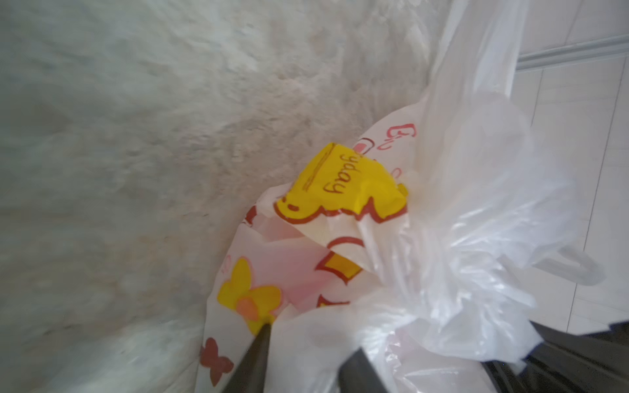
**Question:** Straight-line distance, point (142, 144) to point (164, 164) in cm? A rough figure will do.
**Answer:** 1 cm

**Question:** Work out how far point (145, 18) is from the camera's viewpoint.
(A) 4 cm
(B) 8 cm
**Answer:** (B)

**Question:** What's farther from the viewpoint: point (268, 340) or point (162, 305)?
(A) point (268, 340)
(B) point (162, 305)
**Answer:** (B)

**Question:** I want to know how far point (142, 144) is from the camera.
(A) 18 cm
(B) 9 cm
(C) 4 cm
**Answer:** (B)

